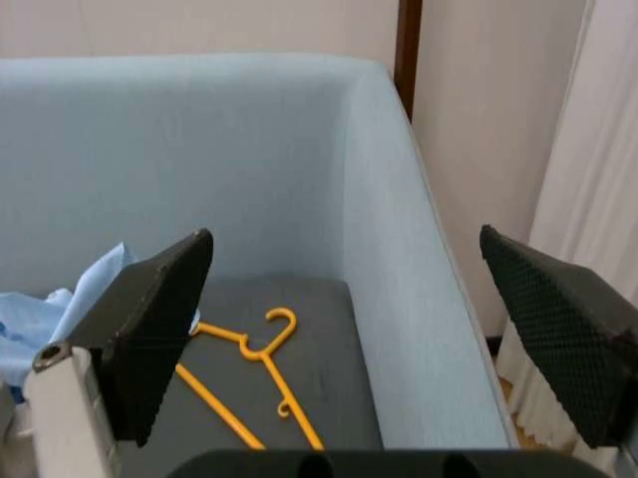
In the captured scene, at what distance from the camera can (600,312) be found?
0.076 meters

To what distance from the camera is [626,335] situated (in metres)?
0.070

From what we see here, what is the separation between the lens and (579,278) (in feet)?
0.284

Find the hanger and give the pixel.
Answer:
(250, 384)

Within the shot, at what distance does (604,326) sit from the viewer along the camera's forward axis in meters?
0.072

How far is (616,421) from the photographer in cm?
7.1

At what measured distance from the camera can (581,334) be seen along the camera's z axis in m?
0.076
